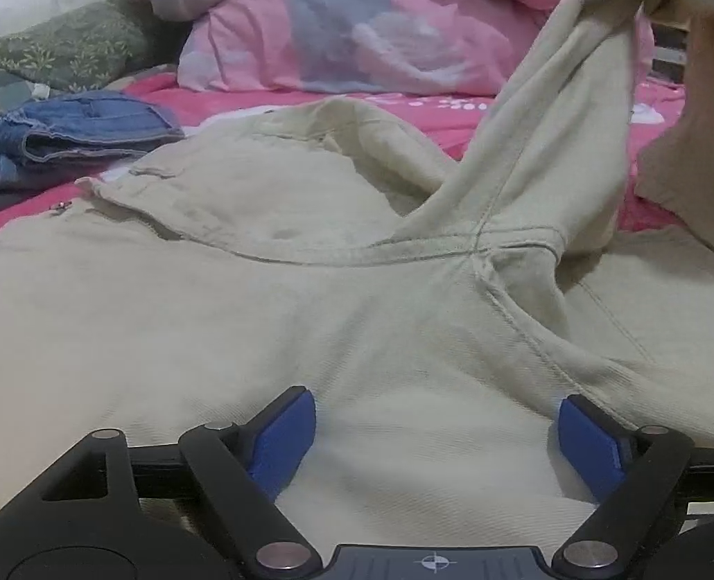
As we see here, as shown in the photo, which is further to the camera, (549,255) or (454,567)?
(549,255)

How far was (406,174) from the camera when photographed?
273 millimetres

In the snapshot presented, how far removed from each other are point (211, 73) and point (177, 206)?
1.586 feet

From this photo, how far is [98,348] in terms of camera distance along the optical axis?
0.572ft

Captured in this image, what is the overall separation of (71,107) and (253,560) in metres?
0.447

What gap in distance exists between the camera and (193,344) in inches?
6.95

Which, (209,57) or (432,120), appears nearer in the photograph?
(432,120)

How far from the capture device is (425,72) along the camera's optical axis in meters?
0.606

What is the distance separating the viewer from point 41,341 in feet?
0.576

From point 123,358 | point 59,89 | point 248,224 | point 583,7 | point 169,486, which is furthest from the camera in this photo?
point 59,89

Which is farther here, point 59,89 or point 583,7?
point 59,89

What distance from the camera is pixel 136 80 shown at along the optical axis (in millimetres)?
691

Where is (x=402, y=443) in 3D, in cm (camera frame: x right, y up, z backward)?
(1.2, -4.3, -14.1)

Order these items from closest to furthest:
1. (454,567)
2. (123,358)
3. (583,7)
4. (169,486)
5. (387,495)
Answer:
(454,567), (169,486), (387,495), (123,358), (583,7)

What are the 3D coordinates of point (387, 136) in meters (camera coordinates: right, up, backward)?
(0.017, 0.091, -0.299)

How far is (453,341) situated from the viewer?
0.545 feet

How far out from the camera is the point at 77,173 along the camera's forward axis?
0.374 m

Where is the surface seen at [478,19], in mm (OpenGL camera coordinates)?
(143, 343, -579)

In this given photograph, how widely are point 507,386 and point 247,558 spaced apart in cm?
10.6

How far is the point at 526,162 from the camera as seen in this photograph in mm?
186

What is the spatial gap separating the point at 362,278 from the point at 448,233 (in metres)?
0.037

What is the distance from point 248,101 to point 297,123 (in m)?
0.214

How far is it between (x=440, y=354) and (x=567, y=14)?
159mm
